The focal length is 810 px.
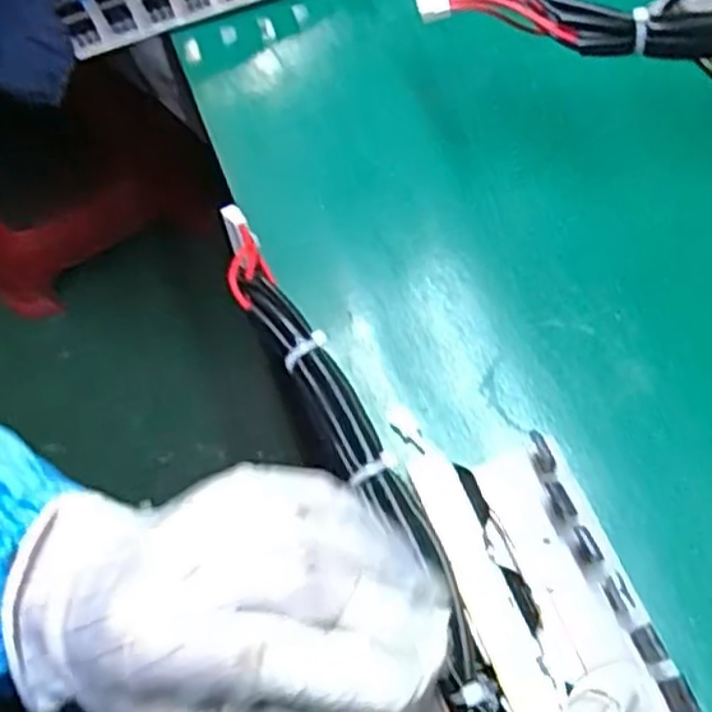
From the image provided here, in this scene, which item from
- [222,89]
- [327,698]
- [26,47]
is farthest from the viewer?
[26,47]

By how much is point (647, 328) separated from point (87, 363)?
113.5 centimetres

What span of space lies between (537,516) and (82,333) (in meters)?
1.120

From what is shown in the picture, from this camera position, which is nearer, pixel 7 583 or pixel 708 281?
pixel 7 583

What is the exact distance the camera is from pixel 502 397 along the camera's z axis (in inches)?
15.52

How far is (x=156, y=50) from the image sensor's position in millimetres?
820

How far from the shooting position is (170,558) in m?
0.249

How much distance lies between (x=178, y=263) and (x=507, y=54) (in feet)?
2.846

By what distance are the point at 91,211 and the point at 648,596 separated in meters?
1.038

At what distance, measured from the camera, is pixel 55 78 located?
790 mm

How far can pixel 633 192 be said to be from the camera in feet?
1.389

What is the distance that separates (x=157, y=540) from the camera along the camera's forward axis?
25.8cm

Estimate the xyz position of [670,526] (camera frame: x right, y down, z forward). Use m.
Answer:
(0.146, 0.079, 0.356)

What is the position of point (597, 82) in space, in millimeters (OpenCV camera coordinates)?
(137, -153, 445)

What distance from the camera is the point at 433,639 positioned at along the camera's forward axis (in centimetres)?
24.5

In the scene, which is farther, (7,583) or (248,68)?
(248,68)

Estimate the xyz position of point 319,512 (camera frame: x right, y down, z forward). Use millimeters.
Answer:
(-10, 49, 253)

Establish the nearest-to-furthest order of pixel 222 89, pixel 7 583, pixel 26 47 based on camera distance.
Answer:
pixel 7 583 < pixel 222 89 < pixel 26 47

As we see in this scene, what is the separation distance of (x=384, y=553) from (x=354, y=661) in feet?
0.120

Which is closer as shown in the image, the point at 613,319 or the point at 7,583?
the point at 7,583

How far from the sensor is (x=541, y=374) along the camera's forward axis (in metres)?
0.396

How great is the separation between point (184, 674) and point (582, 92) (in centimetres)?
36.4

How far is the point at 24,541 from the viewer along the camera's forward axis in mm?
306
